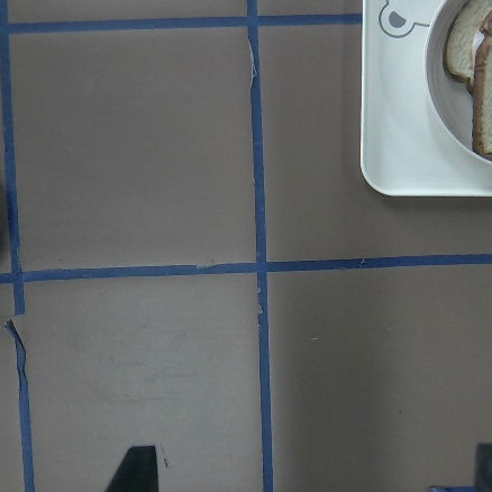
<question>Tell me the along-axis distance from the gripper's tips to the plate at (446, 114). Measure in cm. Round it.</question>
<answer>Approximately 38 centimetres.</answer>
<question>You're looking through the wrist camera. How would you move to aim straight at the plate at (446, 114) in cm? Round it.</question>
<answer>It needs 16 centimetres to the right and 17 centimetres up.</answer>
